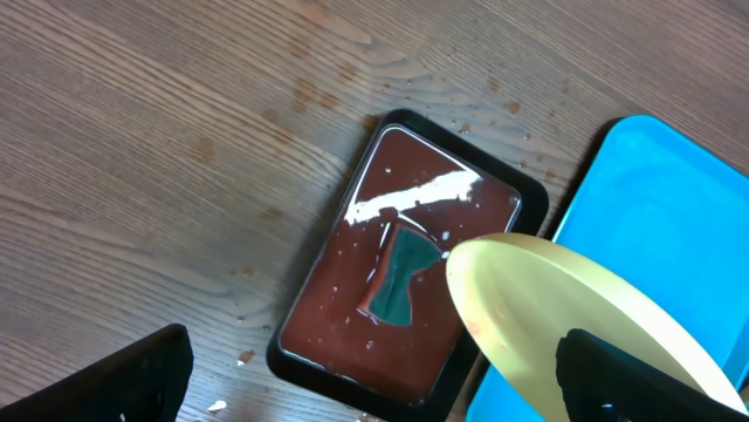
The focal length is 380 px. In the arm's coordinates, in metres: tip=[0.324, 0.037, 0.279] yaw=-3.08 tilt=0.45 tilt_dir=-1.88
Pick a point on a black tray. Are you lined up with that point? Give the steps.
Black tray: at (295, 371)
Going straight down, the gripper lands at: (324, 235)
Error right in the image ≈ -0.028 m
Error up in the image ≈ -0.131 m
Image right, in the arm's axes = (cos(yaw), sin(yaw)) = (cos(-3.08), sin(-3.08)) = (-0.998, -0.062)
Image up, in the arm's axes = (-sin(yaw), cos(yaw)) = (0.062, -0.998)
Move = error right × image right + error up × image up = -0.028 × (-0.998, -0.062) + (-0.131) × (0.062, -0.998) = (0.020, 0.132) m
Target = tip + move = (0.324, 0.037) + (0.020, 0.132) = (0.344, 0.169) m
Length of the move = √(0.020² + 0.132²) = 0.134 m
Lined up (within 0.02 m)? 0.134 ≥ 0.02, so no
